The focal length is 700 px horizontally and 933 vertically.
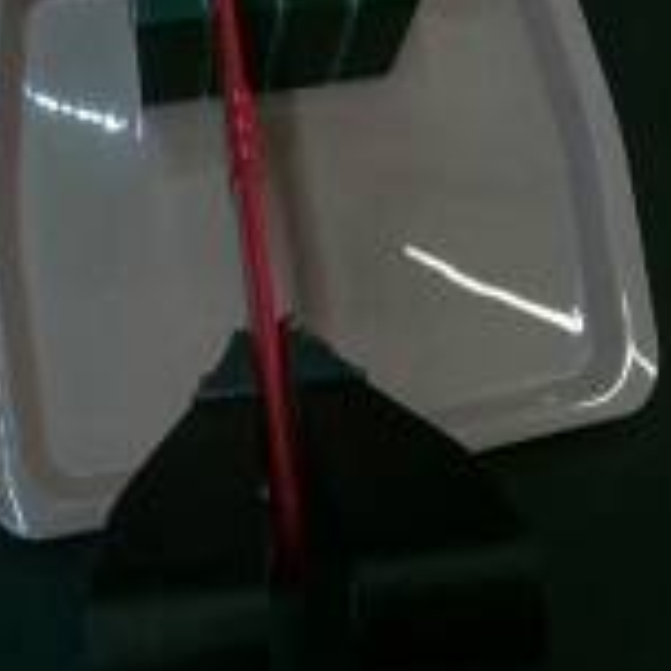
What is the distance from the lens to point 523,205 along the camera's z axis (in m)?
0.267

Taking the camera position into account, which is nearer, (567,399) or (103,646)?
(103,646)

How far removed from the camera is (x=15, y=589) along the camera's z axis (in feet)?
0.687

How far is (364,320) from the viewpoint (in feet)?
0.808

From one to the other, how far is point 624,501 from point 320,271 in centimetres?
12.5

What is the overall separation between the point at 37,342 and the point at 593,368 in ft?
0.642

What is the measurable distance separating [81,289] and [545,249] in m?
0.169

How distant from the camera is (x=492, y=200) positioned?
0.265m

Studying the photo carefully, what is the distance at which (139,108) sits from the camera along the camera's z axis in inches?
9.42

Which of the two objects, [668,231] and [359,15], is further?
[668,231]

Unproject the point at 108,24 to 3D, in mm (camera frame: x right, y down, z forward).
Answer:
(-83, -85, 241)

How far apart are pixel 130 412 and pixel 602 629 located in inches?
6.69

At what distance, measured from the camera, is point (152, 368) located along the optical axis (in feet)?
0.747

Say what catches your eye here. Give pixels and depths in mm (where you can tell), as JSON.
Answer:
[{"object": "pink board", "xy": [59, 275], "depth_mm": 225}, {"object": "red knife", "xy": [249, 187]}]

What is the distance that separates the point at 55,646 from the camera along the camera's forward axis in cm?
21.0

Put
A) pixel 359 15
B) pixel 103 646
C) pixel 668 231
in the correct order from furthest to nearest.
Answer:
pixel 668 231 > pixel 359 15 > pixel 103 646

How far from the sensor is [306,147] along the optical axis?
0.251 metres

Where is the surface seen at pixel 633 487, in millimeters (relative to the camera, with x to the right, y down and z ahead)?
(106, 40, 261)
